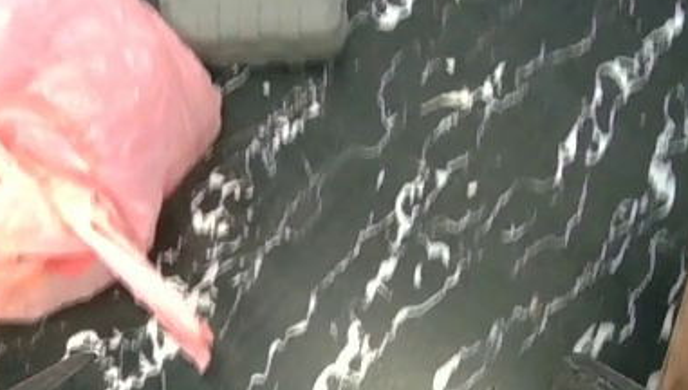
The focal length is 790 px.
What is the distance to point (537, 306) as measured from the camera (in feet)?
1.577

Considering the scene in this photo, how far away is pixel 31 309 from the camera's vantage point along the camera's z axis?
45.6cm

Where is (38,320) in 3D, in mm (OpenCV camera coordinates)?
(-195, 80, 491)

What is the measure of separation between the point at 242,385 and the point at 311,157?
155 mm

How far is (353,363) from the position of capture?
47.3 cm

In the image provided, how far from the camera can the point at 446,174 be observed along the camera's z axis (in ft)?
1.689

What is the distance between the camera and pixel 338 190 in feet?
1.686

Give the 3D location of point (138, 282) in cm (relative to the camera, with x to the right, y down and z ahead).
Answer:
(-10.9, 4.7, 41.2)

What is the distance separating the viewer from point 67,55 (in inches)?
16.50

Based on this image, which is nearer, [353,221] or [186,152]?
[186,152]

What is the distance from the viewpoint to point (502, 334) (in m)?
0.475

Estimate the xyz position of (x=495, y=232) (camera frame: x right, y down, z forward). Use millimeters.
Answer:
(96, 24, 499)

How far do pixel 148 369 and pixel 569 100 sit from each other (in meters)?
0.324

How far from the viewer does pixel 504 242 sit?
496 mm

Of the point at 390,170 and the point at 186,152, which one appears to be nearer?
the point at 186,152

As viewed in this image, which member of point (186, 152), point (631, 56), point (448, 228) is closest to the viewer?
point (186, 152)

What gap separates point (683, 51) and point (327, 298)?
0.293 m

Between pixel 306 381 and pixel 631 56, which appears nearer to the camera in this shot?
pixel 306 381

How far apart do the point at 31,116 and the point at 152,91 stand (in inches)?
2.56

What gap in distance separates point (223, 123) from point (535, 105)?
209mm

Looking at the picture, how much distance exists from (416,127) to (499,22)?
0.098 meters

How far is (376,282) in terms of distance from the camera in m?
0.491

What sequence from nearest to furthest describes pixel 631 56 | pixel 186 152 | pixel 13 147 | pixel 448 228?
pixel 13 147 < pixel 186 152 < pixel 448 228 < pixel 631 56
